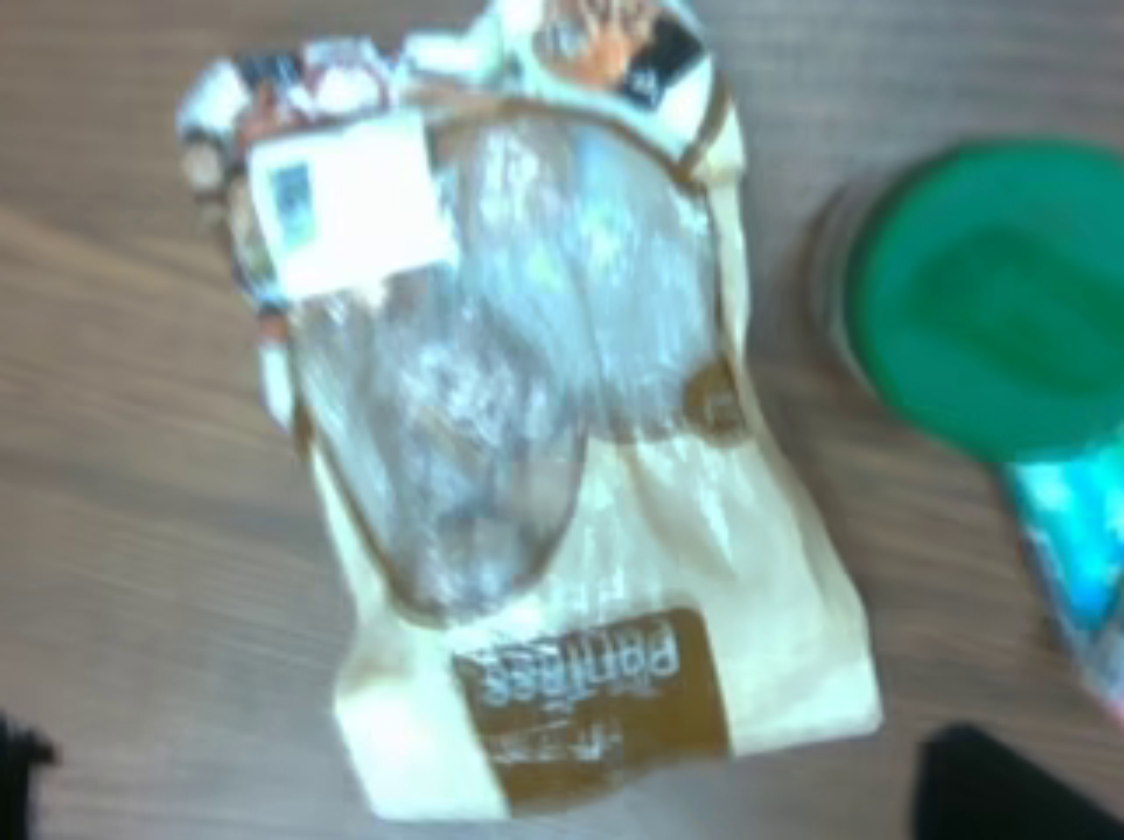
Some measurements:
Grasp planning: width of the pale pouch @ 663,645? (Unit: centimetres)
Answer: 12.6cm.
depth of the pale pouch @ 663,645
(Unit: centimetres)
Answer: 30.3cm.
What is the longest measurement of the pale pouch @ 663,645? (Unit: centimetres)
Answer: 20.8cm.
